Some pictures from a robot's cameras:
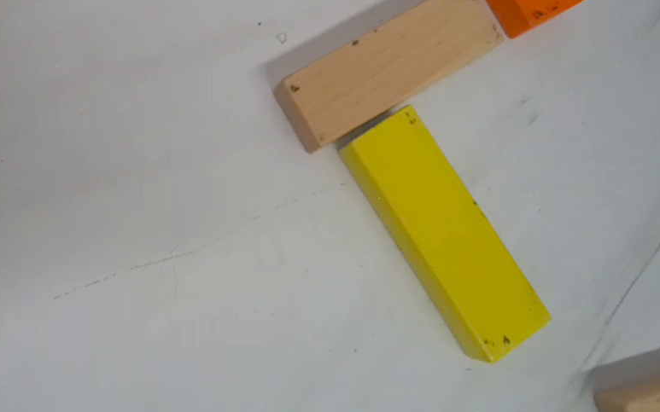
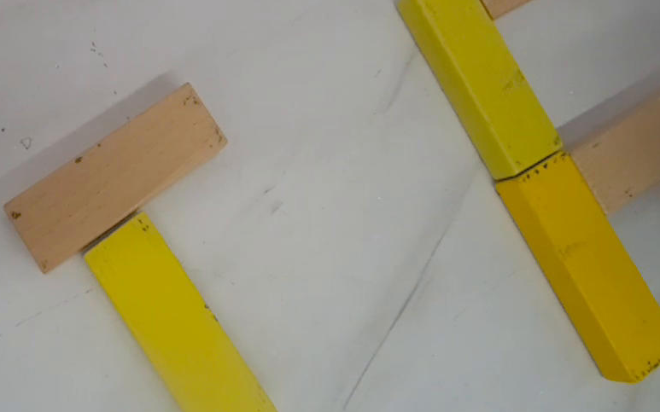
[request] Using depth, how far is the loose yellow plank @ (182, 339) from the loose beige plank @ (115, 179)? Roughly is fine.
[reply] I'd say 62 millimetres.
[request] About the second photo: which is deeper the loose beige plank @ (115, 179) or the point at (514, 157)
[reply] The point at (514, 157) is further.
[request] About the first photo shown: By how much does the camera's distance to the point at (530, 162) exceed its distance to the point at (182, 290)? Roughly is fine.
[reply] Around 56 millimetres, I think.
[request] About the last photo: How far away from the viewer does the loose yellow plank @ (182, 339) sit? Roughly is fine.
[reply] Looks like 214 millimetres.
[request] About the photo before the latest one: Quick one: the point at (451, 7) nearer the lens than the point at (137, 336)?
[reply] No
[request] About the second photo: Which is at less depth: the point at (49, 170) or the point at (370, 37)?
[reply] Closer: the point at (49, 170)
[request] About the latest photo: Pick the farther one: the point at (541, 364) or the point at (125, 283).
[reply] I think the point at (541, 364).
